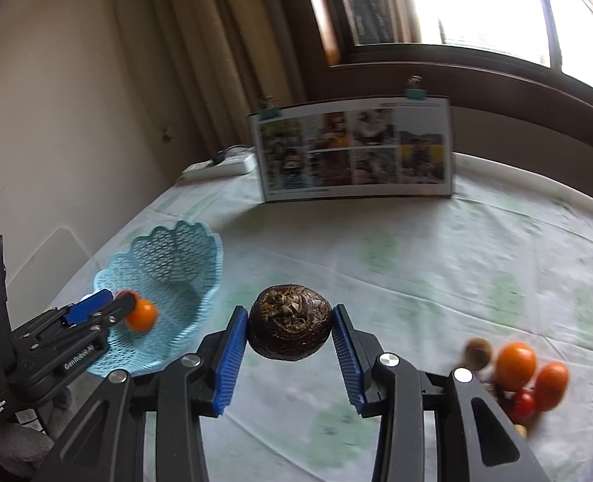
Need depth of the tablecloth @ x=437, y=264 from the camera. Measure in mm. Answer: Approximately 237 millimetres.
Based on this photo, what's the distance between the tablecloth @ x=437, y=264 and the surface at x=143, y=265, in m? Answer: Approximately 0.368 metres.
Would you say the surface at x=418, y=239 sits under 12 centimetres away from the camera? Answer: Nope
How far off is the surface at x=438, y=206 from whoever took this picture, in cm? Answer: The surface at x=438, y=206 sits about 30.3 centimetres away.
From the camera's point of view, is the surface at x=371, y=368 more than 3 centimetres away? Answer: Yep
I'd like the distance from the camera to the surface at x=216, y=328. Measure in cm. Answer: Depth: 23.8 centimetres.
